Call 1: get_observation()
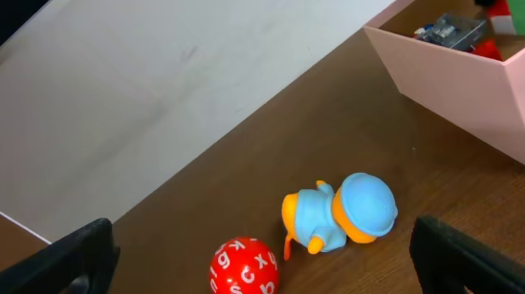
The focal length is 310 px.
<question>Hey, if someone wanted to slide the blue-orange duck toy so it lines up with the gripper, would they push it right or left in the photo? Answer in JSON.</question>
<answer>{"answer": "left"}</answer>
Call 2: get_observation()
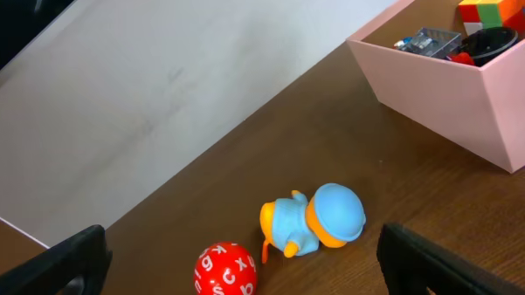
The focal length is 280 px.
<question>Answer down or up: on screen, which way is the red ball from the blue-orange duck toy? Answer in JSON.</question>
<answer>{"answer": "down"}</answer>
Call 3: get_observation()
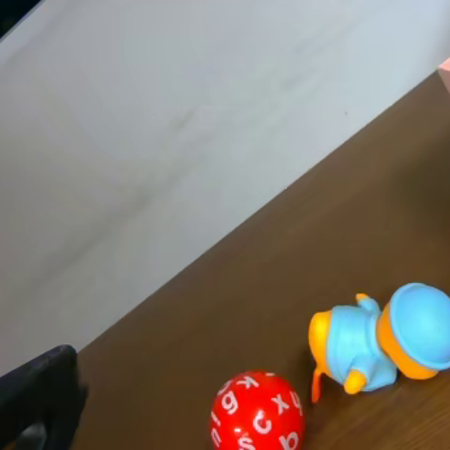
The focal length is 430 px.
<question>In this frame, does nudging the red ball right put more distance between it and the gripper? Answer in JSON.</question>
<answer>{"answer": false}</answer>
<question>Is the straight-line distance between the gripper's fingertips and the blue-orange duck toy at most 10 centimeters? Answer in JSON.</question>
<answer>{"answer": false}</answer>
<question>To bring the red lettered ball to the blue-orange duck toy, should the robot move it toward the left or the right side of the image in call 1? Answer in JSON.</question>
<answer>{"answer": "right"}</answer>
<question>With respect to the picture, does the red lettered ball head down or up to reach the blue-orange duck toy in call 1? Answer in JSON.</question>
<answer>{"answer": "up"}</answer>
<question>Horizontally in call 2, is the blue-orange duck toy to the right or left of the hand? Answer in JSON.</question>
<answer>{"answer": "right"}</answer>
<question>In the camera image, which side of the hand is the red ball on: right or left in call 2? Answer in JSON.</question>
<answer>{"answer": "left"}</answer>
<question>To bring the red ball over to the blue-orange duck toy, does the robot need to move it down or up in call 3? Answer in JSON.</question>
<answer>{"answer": "up"}</answer>
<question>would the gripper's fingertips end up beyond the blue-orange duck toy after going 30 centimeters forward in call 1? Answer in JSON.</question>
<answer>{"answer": true}</answer>
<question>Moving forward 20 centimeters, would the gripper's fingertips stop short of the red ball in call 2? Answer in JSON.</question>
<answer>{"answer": false}</answer>
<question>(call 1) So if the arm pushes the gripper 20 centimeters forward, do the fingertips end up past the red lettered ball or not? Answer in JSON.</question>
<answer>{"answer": true}</answer>
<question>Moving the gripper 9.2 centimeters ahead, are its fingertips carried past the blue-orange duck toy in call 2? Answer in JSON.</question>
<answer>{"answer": false}</answer>
